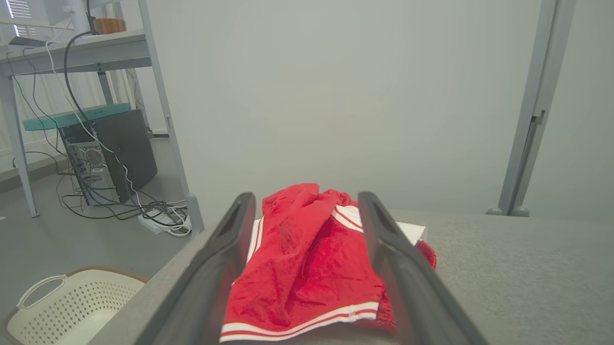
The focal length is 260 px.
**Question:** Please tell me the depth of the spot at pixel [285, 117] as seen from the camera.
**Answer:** ~0.711 m.

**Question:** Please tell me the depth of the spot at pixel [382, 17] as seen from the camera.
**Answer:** ~0.571 m.

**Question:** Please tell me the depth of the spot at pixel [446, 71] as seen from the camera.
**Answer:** ~0.588 m.

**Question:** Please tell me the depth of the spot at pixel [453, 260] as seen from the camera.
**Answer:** ~0.320 m.

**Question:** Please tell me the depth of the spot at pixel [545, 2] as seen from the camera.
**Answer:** ~0.499 m.

